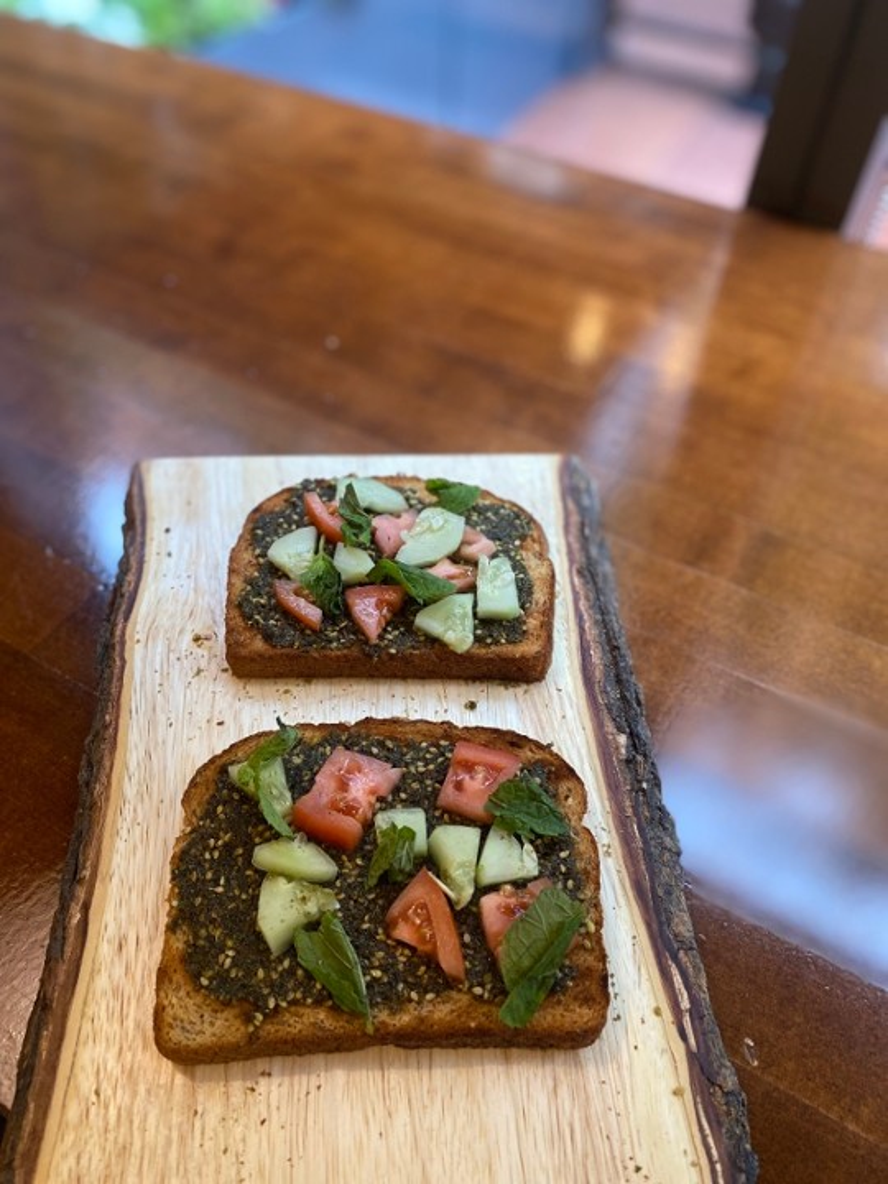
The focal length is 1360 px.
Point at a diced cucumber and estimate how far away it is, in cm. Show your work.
Location: (295, 859)
Opposite edges: (254, 851), (337, 869)
Size in the image = sqrt((337 - 254)^2 + (869 - 851)^2) = 85 px
Real size: about 2.4 cm
Depth = focal length * real size / size in the image = 1360 * 2.4 / 85 = 38.4 cm
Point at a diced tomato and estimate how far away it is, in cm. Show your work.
Location: (428, 925)
Opposite edges: (407, 887), (461, 982)
Size in the image = sqrt((461 - 407)^2 + (982 - 887)^2) = 109 px
Real size: about 3.0 cm
Depth = focal length * real size / size in the image = 1360 * 3.0 / 109 = 37.4 cm
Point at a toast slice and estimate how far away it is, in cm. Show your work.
Location: (398, 979)
Opposite edges: (165, 936), (599, 897)
Size in the image = sqrt((599 - 165)^2 + (936 - 897)^2) = 436 px
Real size: about 11.9 cm
Depth = focal length * real size / size in the image = 1360 * 11.9 / 436 = 37.1 cm
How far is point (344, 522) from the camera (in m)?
0.461
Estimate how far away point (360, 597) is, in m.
0.445
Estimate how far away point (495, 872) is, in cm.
38.1
